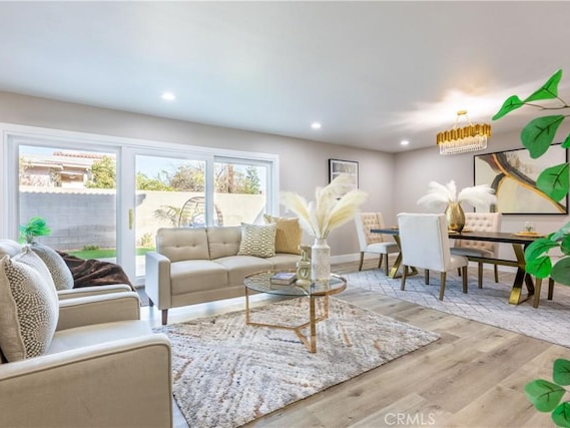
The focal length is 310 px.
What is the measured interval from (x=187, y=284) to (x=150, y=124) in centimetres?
230

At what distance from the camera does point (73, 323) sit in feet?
5.35

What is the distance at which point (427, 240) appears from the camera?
3.48 m

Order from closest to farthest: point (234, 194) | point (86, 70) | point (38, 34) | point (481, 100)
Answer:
1. point (38, 34)
2. point (86, 70)
3. point (481, 100)
4. point (234, 194)

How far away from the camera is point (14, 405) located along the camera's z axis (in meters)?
0.91

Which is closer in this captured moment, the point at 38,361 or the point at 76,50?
the point at 38,361

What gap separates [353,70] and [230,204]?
2759 millimetres

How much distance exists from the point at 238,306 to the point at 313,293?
4.42 feet

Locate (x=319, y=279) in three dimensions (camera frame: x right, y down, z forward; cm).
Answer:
(28, 53, 247)

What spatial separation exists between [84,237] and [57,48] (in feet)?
7.10

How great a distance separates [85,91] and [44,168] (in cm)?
105

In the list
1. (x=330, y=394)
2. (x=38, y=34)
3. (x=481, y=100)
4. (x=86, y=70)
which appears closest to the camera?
(x=330, y=394)

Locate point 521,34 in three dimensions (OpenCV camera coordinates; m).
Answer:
(1.68, -1.28, 2.18)

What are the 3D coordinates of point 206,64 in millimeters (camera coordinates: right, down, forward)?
(-669, -1278, 2618)

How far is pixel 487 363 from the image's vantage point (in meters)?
2.04

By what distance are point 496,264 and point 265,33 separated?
3557mm

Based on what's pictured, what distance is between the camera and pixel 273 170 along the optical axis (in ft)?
16.6

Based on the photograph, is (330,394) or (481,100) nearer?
(330,394)

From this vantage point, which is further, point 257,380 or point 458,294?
point 458,294

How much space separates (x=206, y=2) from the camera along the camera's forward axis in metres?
1.86

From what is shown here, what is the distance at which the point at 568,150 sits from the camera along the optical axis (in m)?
4.34

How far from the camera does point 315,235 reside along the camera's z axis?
2.34 m

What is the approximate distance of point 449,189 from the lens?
4.11 m
